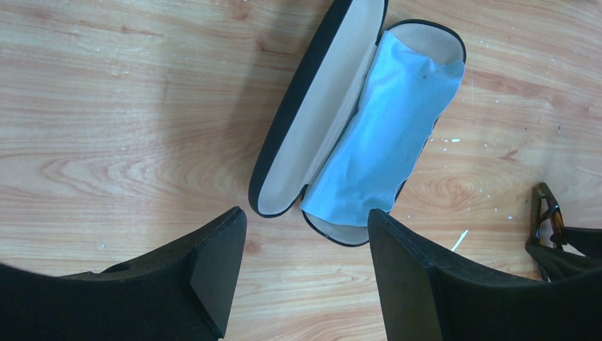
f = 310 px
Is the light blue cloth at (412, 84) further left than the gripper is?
no
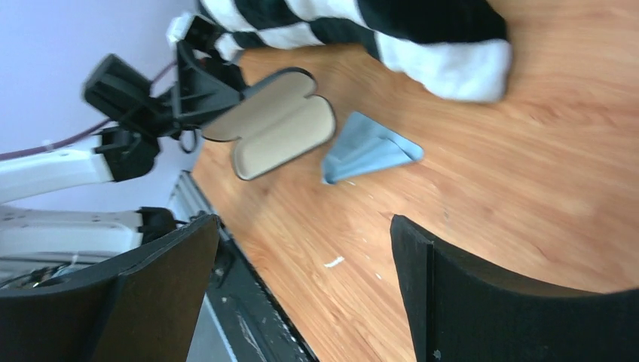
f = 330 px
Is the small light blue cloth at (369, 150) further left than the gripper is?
no
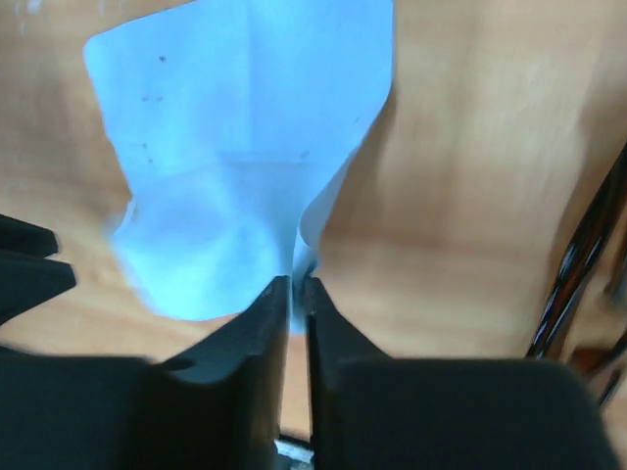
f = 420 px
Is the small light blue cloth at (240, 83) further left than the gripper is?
yes
